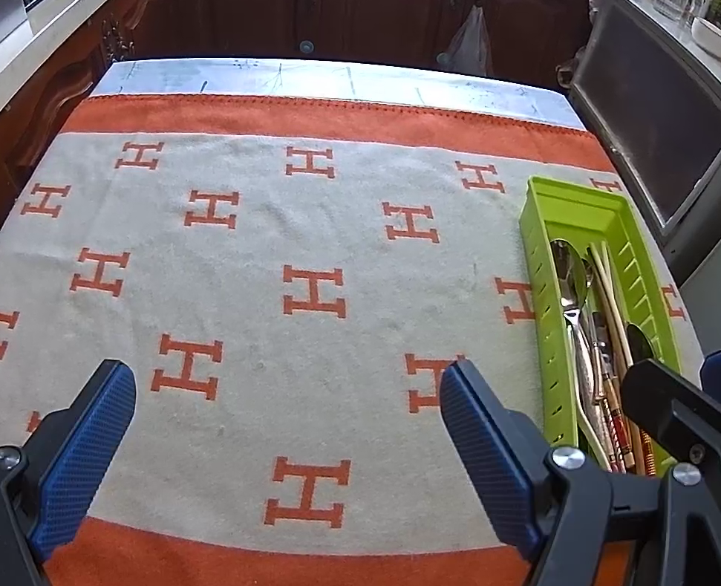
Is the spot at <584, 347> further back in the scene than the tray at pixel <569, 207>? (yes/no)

no

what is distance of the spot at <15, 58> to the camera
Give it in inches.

Maybe 13.5 in.

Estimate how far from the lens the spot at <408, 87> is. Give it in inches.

About 21.3 in from the camera.

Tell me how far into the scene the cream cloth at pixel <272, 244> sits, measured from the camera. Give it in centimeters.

The depth is 36.8 cm.

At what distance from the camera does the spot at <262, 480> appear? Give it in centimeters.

Maybe 26.4 cm.

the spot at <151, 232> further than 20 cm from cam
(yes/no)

yes

